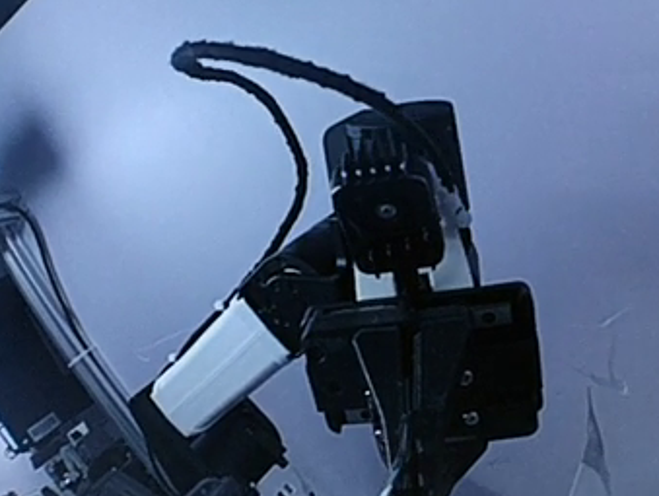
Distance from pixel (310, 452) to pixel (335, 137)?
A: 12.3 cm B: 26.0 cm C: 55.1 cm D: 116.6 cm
C
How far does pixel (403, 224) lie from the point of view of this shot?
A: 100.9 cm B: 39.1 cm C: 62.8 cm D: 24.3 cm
D
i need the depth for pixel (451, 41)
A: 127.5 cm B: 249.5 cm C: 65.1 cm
C
